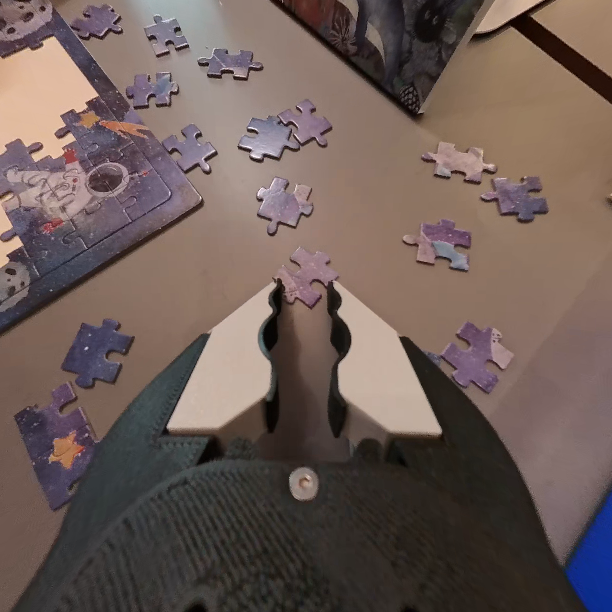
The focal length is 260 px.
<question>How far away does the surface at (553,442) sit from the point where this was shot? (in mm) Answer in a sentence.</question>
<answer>The camera sees the surface at (553,442) at a depth of 134 mm.</answer>
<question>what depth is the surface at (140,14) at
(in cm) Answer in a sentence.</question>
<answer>Looking through the camera, the surface at (140,14) is about 21.3 cm away.</answer>
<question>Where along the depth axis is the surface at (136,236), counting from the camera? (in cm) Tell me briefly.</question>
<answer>The surface at (136,236) sits 16.3 cm from the camera.</answer>
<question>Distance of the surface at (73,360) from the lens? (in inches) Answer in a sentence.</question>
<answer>Seen from the camera, the surface at (73,360) lies at a depth of 5.7 in.</answer>
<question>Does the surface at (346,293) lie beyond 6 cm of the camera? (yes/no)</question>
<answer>yes</answer>
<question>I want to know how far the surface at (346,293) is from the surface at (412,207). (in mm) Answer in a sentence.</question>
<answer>The direct distance between the surface at (346,293) and the surface at (412,207) works out to 93 mm.</answer>
